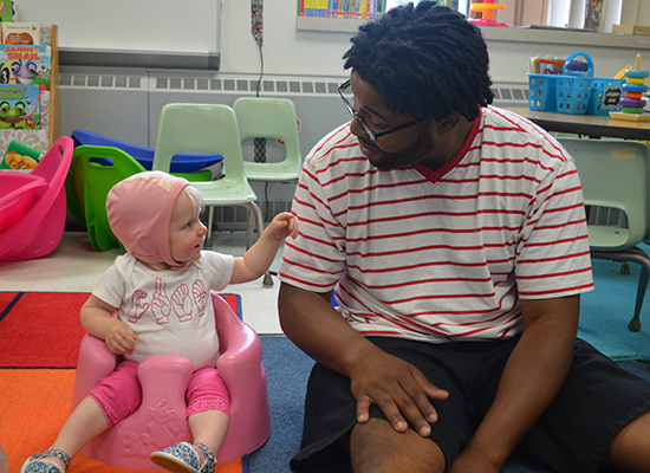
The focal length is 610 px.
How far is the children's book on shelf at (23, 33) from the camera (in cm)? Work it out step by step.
Edges: (2, 32), (40, 33)
Physical span ≈ 18.3 cm
Apparent span = √((40 − 2)² + (33 − 32)²) = 38 px
Depth = focal length × physical span / apparent span = 610 × 18.3 / 38 = 293.8 cm
